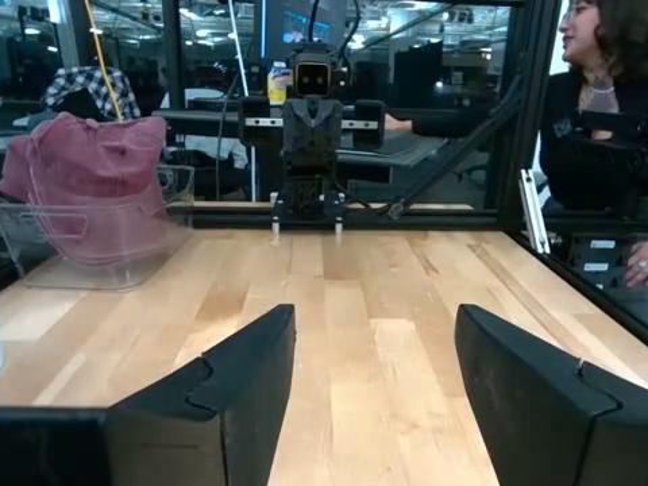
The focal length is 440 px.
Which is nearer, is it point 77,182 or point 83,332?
point 83,332

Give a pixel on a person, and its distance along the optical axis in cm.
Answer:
(569, 165), 81.1 cm

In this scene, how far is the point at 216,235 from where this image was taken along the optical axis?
0.73 m

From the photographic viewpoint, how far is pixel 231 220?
77.0 centimetres

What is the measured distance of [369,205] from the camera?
80.5 centimetres

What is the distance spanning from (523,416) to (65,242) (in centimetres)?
55.8

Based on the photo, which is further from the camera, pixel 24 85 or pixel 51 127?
pixel 24 85

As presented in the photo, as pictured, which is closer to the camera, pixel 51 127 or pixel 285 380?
pixel 285 380

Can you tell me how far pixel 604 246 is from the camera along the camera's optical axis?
790 millimetres

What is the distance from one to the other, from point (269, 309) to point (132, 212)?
205 mm

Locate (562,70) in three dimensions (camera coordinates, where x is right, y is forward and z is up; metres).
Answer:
(0.394, 0.708, 0.285)

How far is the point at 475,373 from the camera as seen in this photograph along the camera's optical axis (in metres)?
0.09

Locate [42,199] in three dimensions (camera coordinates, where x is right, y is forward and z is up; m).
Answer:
(-0.347, 0.548, 0.054)

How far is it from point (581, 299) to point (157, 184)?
58.3cm

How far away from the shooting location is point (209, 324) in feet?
1.53

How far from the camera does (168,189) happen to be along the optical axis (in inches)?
26.54

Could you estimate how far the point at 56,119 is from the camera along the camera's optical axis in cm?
56.2

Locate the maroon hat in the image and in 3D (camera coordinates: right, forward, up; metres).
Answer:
[85,176], at (-0.300, 0.559, 0.084)

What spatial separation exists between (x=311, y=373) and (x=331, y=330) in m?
0.08
